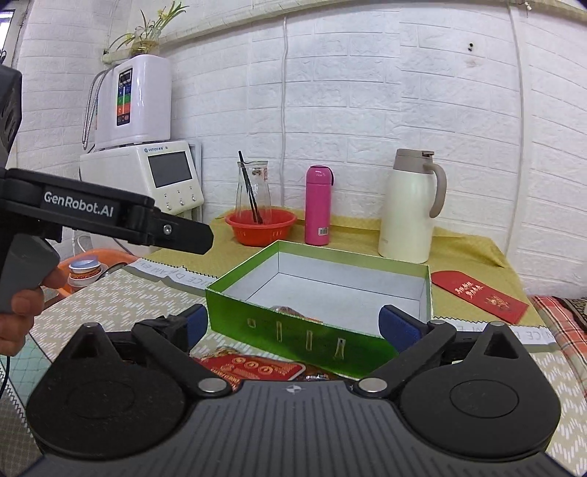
What's the camera's distance to the surface at (505, 298)?

about 406 mm

distance from camera to the surface at (427, 207)?

about 543 mm

What distance separates the surface at (206, 87) from the surface at (374, 226)?

about 673 mm

which one closer to camera, the surface at (206, 87) or the surface at (441, 47)?

the surface at (441, 47)

Depth reading at the surface at (270, 150)?

about 751 mm

